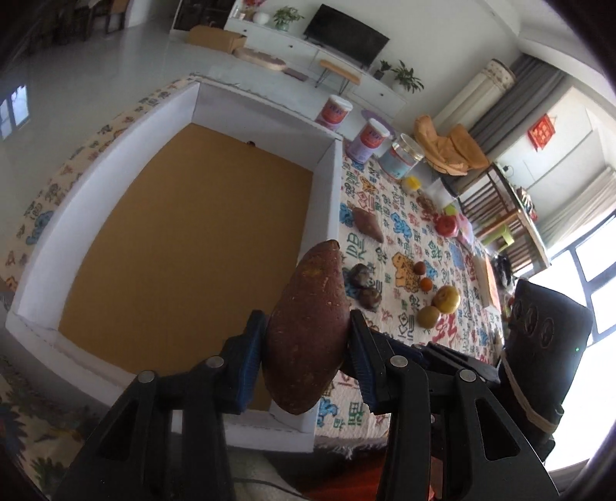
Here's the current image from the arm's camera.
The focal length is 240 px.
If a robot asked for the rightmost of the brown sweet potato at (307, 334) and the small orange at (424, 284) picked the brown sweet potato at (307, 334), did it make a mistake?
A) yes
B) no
A) yes
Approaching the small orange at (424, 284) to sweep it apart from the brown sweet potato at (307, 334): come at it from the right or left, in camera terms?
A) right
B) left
B) left
